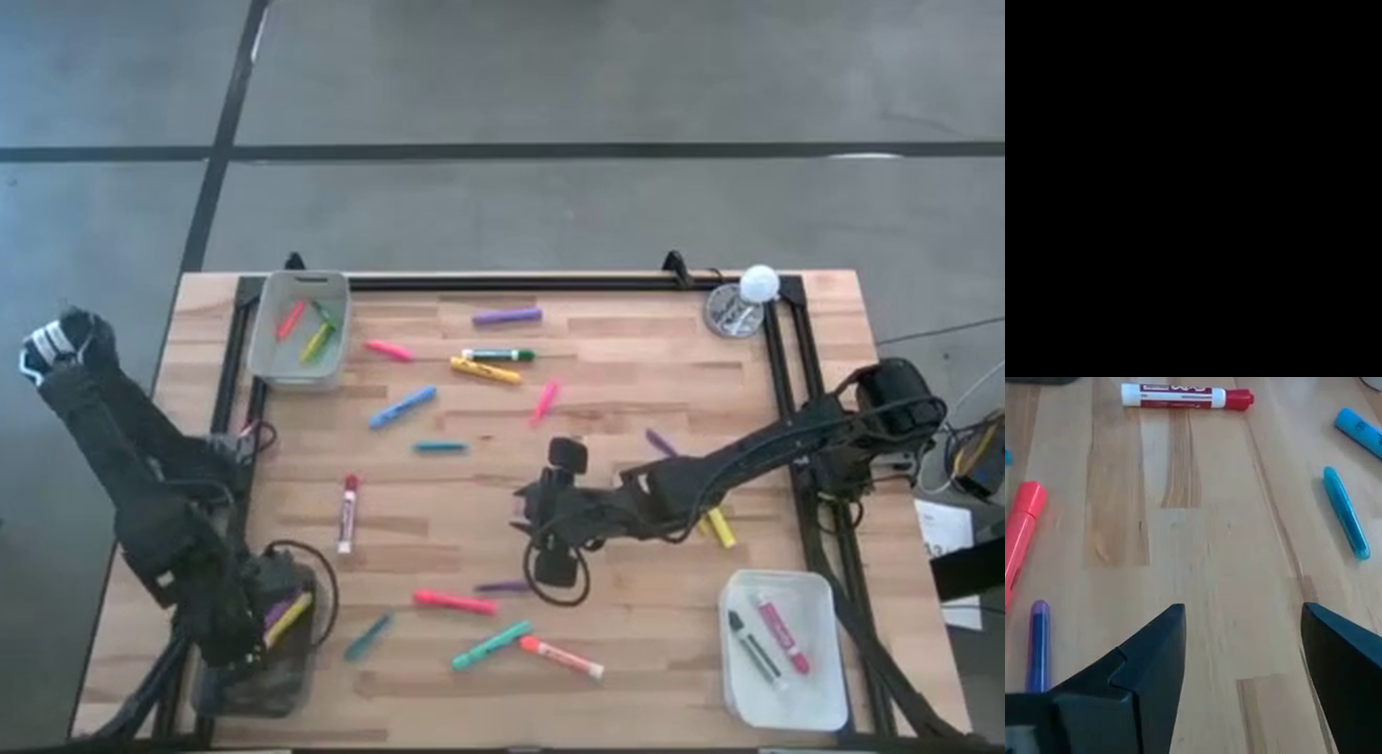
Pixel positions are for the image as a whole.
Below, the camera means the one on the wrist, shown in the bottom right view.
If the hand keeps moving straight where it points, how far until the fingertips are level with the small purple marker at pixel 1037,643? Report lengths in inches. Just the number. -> 2.5
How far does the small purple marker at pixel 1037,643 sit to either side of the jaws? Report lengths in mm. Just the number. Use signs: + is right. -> -110
